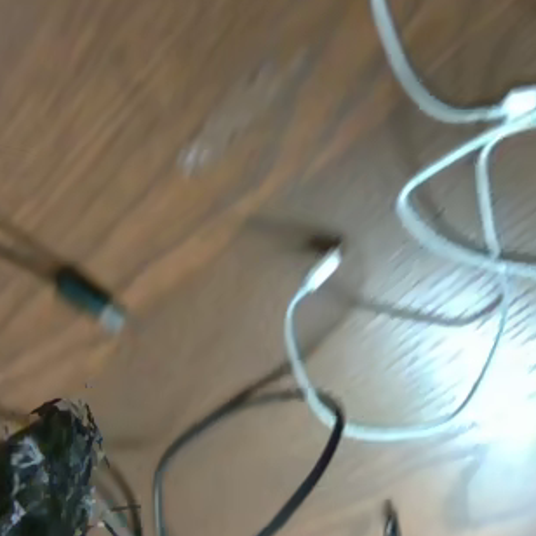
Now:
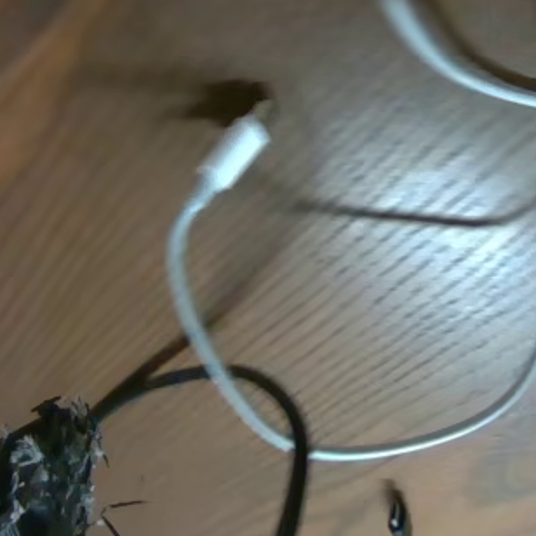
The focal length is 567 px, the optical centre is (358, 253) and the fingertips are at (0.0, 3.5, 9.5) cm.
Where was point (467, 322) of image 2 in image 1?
[439, 386]
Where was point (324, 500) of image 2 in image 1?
[342, 511]
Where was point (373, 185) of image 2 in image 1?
[393, 295]
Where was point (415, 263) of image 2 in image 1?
[412, 343]
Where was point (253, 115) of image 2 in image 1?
[333, 251]
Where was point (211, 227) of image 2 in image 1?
[304, 307]
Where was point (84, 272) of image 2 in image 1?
[225, 326]
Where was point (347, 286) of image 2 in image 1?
[373, 352]
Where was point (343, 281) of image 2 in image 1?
[371, 349]
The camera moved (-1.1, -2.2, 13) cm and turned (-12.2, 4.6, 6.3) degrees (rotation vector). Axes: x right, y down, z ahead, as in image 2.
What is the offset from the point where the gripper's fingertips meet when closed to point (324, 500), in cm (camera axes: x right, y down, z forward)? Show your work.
Same point in image 1: (342, 511)
Lens distortion: small
With the camera's turn undone = (342, 511) rotated by (12.2, -4.6, -6.3) degrees = (319, 380)
Shift in y = 380 - 500 = -120 px
Pixels from centre = 380 - 253 = 127 px
Depth = (focal length * move down - pixels from centre * move ahead) / shift = (567 * (-2.2) - 127 * 13) / (-120) = (-1247.4 - 1651) / (-120) = -2898.4 / (-120) = 24.2 cm
Right of the camera = (x - centre x) * depth / focal length = (324 - 358) * 24.2 / 567 = -1.5 cm
Down from the camera = (y - centre y) * depth / focal length = (500 - 253) * 24.2 / 567 = 10.5 cm
From the fingertips = (right, down, depth) - fingertips = (-1.5, 10.5, 24.2) - (0.0, 3.5, 9.5) = (-1.5, 7.0, 14.7) cm
Between the fingers? no
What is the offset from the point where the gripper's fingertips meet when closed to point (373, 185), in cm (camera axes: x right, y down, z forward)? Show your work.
Same point in image 1: (393, 295)
Lens distortion: small
With the camera's turn undone = (393, 295) rotated by (12.2, -4.6, -6.3) degrees = (345, 172)
Shift in x = 345 - 373 = -28 px
Pixels from centre = 345 - 358 = -13 px
Depth = (focal length * move right - pixels from centre * move ahead) / shift = (567 * (-1.1) - (-13) * 13) / (-28) = (-623.7 - (-169)) / (-28) = -454.7 / (-28) = 16.2 cm
Right of the camera = (x - centre x) * depth / focal length = (373 - 358) * 16.2 / 567 = 0.4 cm
Down from the camera = (y - centre y) * depth / focal length = (185 - 253) * 16.2 / 567 = -1.9 cm
From the fingertips = (right, down, depth) - fingertips = (0.4, -1.9, 16.2) - (0.0, 3.5, 9.5) = (0.4, -5.4, 6.7) cm
Between the fingers? no
